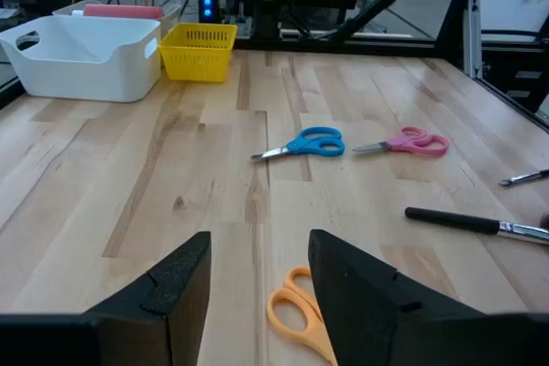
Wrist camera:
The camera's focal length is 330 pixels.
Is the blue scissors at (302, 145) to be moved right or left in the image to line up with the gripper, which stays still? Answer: left
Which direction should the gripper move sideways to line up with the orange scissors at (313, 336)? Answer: right
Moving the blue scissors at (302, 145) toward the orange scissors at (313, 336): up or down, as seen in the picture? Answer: down
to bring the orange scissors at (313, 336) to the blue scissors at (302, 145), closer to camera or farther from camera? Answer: farther
